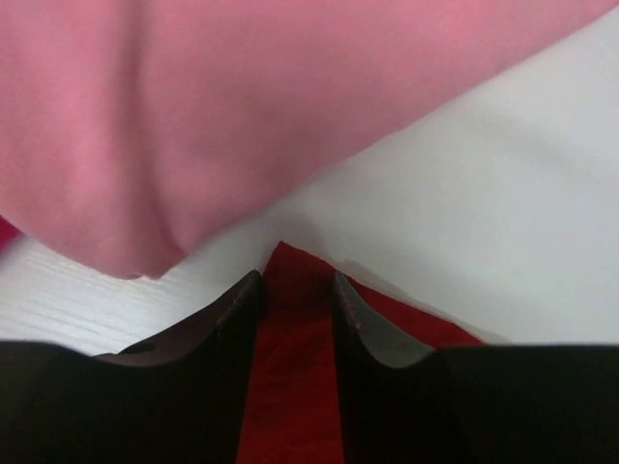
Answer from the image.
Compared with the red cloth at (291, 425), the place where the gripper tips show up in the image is higher.
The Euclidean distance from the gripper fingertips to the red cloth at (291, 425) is 6.9 cm.
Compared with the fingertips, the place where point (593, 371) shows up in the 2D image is lower.
